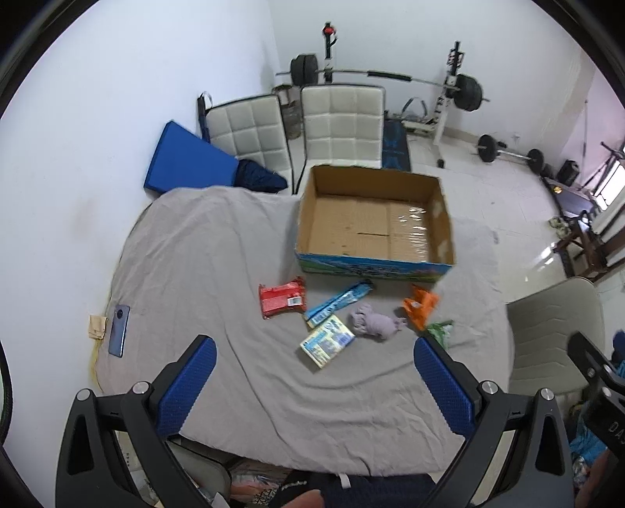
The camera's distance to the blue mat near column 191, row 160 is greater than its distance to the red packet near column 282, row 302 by 0.277 metres.
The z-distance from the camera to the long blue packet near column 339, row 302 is 0.491 metres.
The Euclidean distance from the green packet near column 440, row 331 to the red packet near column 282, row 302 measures 0.331 metres.
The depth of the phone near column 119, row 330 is 0.478 metres.
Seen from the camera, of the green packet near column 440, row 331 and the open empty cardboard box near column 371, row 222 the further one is the open empty cardboard box.
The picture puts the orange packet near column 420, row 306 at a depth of 0.448 metres.
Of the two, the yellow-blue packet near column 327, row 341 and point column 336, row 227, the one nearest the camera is the yellow-blue packet near column 327, row 341.
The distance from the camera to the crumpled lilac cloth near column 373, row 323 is 0.454 metres.
